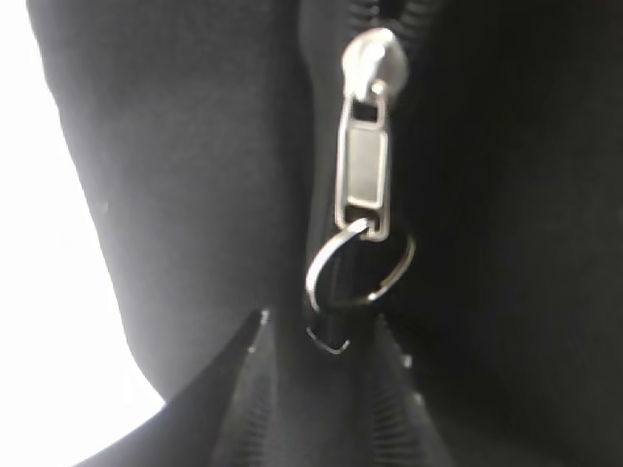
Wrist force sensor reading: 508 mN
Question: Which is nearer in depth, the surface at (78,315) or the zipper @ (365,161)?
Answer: I'd say the zipper @ (365,161).

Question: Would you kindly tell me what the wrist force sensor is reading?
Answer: The wrist force sensor is reading 508 mN.

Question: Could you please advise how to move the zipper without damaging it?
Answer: Hold the metal pull securely and draw it gently along the line of the teeth.

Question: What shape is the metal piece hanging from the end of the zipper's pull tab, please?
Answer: It is a round ring.

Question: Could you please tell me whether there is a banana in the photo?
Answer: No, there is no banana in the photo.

